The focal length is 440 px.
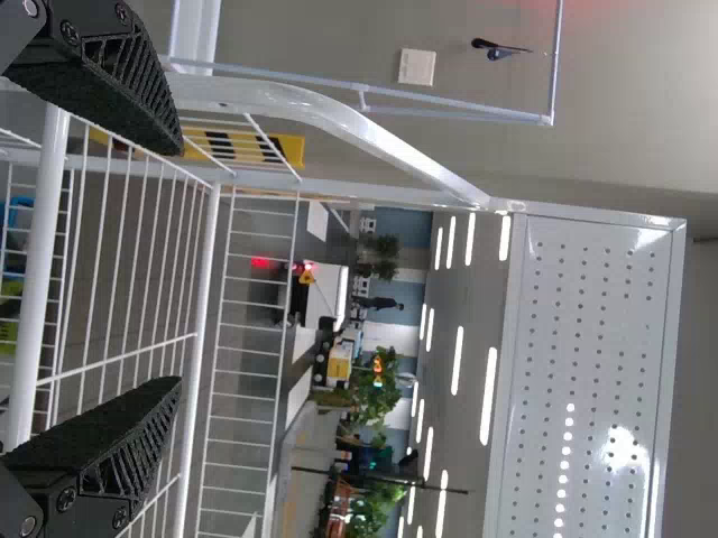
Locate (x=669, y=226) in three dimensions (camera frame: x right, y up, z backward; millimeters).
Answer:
(345, 42, -484)

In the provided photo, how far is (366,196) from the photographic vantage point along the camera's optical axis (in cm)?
50.1

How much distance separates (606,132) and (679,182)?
285mm

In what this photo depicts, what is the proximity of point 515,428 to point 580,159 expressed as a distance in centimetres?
125.4

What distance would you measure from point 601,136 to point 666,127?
0.700 ft

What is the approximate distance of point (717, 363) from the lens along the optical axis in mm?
1955

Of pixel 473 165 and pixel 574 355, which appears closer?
pixel 574 355

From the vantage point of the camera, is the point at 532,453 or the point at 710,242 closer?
the point at 532,453

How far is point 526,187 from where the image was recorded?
161.6 centimetres

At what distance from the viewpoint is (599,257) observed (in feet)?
1.591

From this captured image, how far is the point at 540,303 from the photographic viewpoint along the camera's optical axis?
1.595ft

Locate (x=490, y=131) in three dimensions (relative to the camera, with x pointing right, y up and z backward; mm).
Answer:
(450, 452, -1490)

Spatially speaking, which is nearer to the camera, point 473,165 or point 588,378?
point 588,378

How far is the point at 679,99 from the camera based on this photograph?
1.454 meters

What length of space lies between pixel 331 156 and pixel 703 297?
1.875 m

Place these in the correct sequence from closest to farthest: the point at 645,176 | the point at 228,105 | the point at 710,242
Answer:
1. the point at 228,105
2. the point at 645,176
3. the point at 710,242

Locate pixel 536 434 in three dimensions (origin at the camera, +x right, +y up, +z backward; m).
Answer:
(0.197, -0.188, -0.483)

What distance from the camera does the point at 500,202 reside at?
0.492 meters

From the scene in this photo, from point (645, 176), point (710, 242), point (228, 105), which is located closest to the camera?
point (228, 105)

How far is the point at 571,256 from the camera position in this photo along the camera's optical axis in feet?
1.594

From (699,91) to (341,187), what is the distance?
5.155 ft

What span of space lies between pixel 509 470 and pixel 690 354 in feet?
7.063

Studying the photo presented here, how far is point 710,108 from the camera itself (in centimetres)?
144.5
